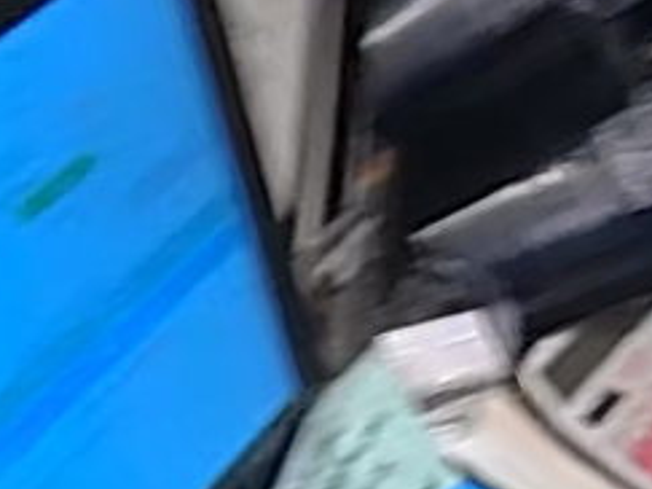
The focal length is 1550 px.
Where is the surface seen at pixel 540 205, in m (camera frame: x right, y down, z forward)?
(0.101, -0.018, 0.723)

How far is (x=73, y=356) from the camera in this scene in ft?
1.521

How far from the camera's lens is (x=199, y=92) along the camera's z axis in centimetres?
47.9

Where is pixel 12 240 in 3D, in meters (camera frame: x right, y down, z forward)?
(-0.086, -0.001, 0.434)

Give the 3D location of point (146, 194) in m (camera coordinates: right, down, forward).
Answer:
(-0.054, -0.015, 0.471)

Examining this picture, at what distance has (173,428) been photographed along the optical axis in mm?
512

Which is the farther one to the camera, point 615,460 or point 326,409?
point 615,460

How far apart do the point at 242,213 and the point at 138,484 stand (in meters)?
0.093

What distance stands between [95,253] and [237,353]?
0.085 metres

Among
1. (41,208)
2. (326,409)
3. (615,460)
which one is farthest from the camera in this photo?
(615,460)

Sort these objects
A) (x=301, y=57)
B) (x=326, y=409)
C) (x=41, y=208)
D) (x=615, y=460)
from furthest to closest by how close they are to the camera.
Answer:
(x=615, y=460)
(x=301, y=57)
(x=326, y=409)
(x=41, y=208)

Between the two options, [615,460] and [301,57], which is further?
[615,460]

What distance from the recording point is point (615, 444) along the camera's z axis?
0.770 m

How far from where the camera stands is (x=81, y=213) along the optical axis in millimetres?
452

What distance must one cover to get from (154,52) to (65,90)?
1.37 inches

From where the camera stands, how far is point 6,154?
425 mm

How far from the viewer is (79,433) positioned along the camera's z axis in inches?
18.67

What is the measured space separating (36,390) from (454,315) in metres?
0.352

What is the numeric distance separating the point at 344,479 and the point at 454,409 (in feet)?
0.714

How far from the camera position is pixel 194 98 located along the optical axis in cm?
47.7

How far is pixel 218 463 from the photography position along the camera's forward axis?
1.752 feet

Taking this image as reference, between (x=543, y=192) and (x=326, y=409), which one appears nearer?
(x=326, y=409)
